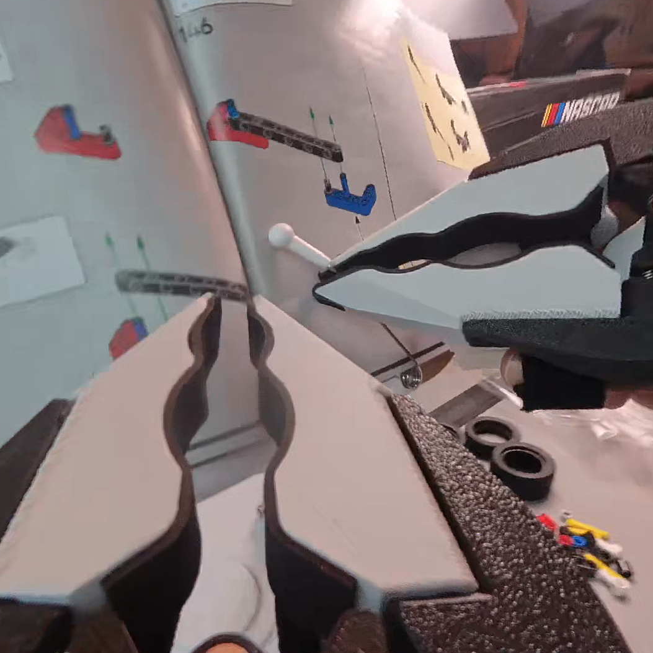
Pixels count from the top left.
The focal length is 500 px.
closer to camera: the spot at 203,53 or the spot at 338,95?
The spot at 203,53.

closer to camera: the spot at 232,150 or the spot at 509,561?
The spot at 509,561.

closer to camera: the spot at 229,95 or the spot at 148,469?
The spot at 148,469.

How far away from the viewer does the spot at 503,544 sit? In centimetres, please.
7.3 cm.

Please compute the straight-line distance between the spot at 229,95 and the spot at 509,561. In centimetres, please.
18.6 cm.

